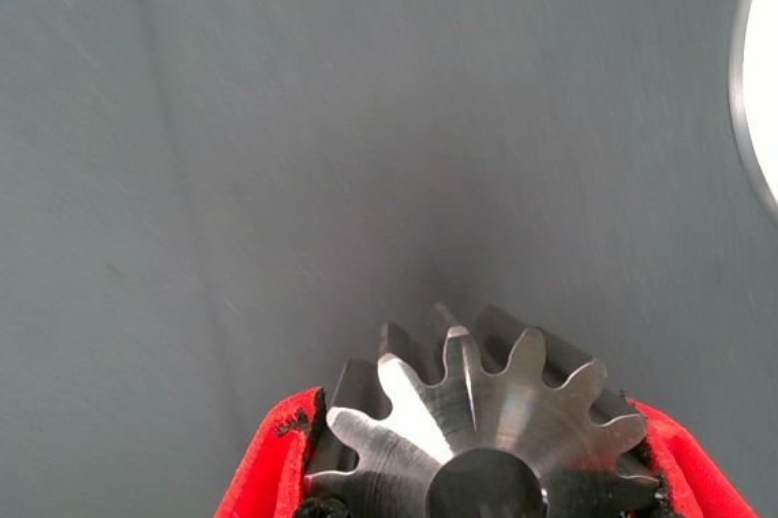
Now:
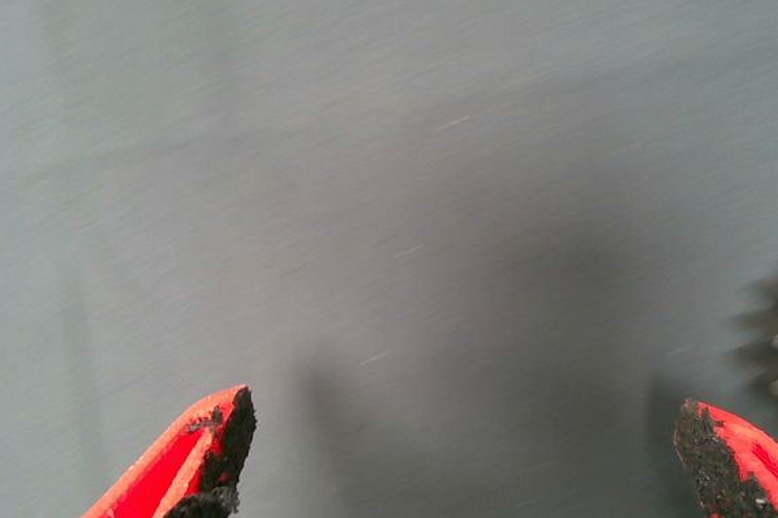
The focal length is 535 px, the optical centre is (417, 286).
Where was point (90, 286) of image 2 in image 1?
out of view
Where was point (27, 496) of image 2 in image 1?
out of view
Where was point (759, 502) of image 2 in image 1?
on the gripper
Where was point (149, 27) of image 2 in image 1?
out of view
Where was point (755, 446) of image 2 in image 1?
on the gripper
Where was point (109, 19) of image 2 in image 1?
out of view
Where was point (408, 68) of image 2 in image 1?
out of view
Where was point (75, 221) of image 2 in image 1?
out of view
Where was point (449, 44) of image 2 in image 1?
out of view
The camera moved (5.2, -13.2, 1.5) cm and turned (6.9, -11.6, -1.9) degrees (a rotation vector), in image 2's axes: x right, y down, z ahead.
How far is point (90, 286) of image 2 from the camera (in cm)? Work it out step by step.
Same point in image 1: out of view, so can't triangulate
Depth by eye ≈ 15.6 cm
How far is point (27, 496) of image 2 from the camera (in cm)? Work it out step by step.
Same point in image 1: out of view, so can't triangulate
Depth by eye ≈ 16.4 cm
